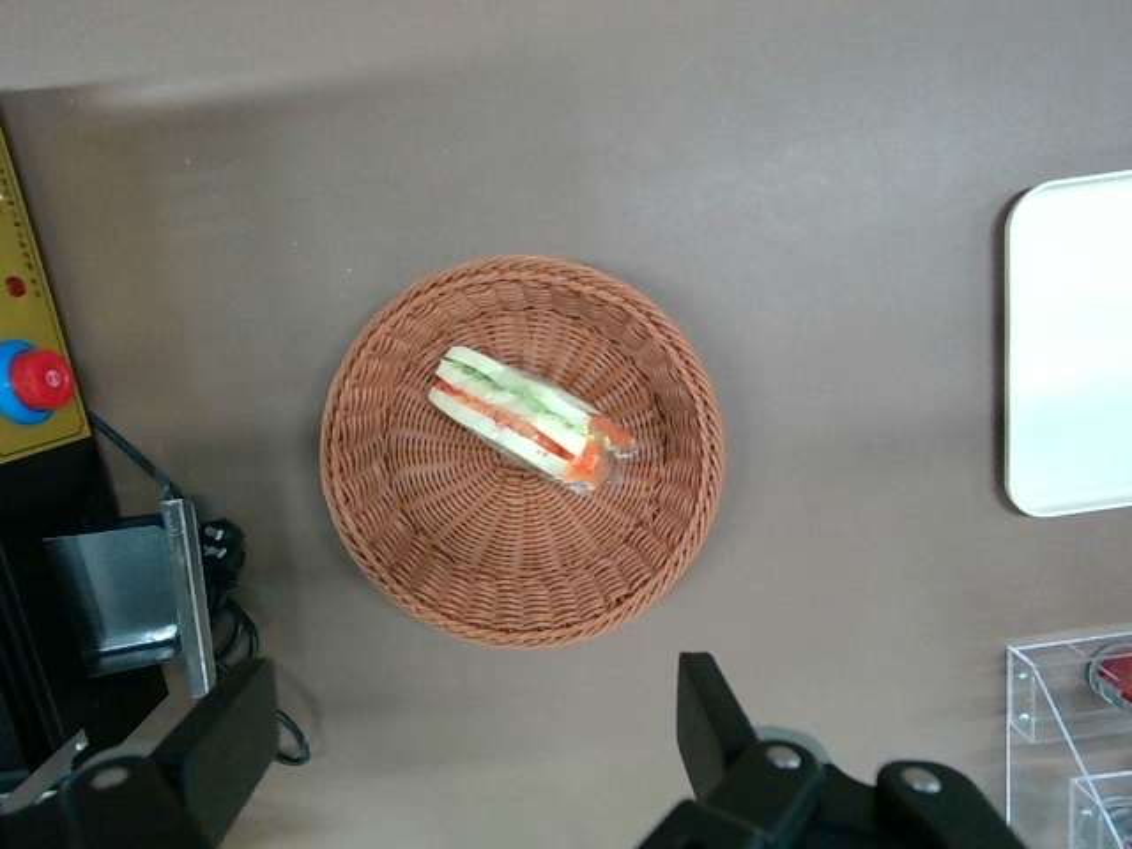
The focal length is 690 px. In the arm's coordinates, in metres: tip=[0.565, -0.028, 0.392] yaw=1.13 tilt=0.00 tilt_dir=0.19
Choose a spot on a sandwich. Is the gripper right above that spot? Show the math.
Sandwich: at (527, 414)
Going straight down, the gripper lands at: (548, 446)
Error right in the image ~ -0.014 m
Error up in the image ~ 0.018 m
Image right, in the arm's axes = (cos(yaw), sin(yaw)) = (cos(1.13), sin(1.13)) = (0.427, 0.904)
Image up, in the arm's axes = (-sin(yaw), cos(yaw)) = (-0.904, 0.427)
Move = error right * image right + error up * image up = -0.014 * (0.427, 0.904) + 0.018 * (-0.904, 0.427) = (-0.022, -0.005) m
Goal = tip + move = (0.565, -0.028) + (-0.022, -0.005) = (0.543, -0.033) m
Distance to move = sqrt((-0.022)**2 + (-0.005)**2) = 0.023 m
Lined up (within 0.02 m)? 0.023 >= 0.02, so no
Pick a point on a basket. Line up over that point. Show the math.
Basket: at (405, 529)
Going straight down, the gripper lands at: (548, 446)
Error right in the image ~ -0.117 m
Error up in the image ~ -0.086 m
Image right, in the arm's axes = (cos(yaw), sin(yaw)) = (cos(1.13), sin(1.13)) = (0.427, 0.904)
Image up, in the arm's axes = (-sin(yaw), cos(yaw)) = (-0.904, 0.427)
Move = error right * image right + error up * image up = -0.117 * (0.427, 0.904) + (-0.086) * (-0.904, 0.427) = (0.028, -0.142) m
Goal = tip + move = (0.565, -0.028) + (0.028, -0.142) = (0.593, -0.170) m
Distance to move = sqrt(0.028**2 + (-0.142)**2) = 0.145 m
Lined up before the move (within 0.02 m)? 0.145 >= 0.02, so no
